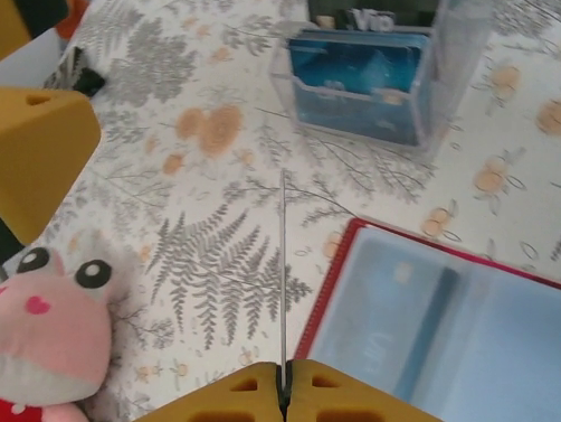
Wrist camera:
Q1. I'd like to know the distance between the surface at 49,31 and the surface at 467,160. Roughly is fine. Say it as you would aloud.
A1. six hundred fifty-two millimetres

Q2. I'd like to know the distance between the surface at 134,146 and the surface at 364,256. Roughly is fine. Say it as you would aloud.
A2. two hundred seventy-nine millimetres

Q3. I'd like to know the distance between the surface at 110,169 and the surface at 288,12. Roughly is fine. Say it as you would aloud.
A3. two hundred thirty millimetres

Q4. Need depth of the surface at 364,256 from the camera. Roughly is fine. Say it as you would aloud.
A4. two hundred forty-six millimetres

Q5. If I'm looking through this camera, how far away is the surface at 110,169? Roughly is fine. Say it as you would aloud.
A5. four hundred forty-four millimetres

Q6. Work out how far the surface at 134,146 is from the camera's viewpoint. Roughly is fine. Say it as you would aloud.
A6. four hundred thirty-one millimetres

